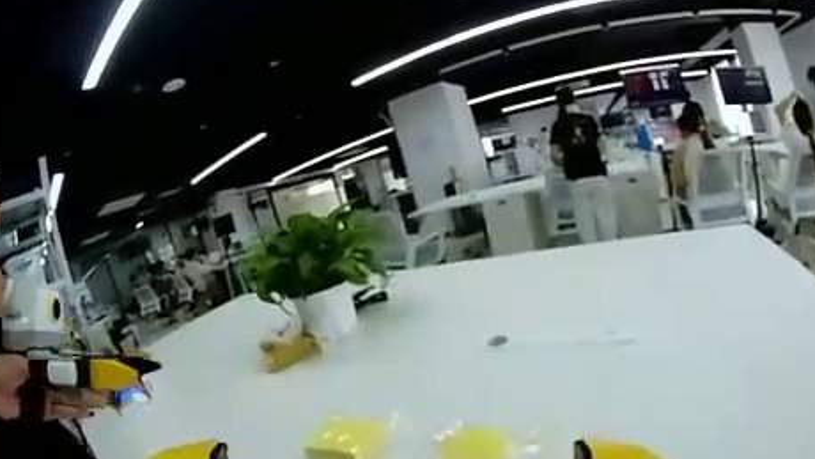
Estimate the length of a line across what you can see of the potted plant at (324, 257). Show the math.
Actual size: about 28.1 cm
Edge pixels: (293, 303), (356, 211)
Size in the image = sqrt((356 - 293)^2 + (303 - 211)^2) = 112 px
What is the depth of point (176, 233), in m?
5.722
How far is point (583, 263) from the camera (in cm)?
92.2
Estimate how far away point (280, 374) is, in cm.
80.6
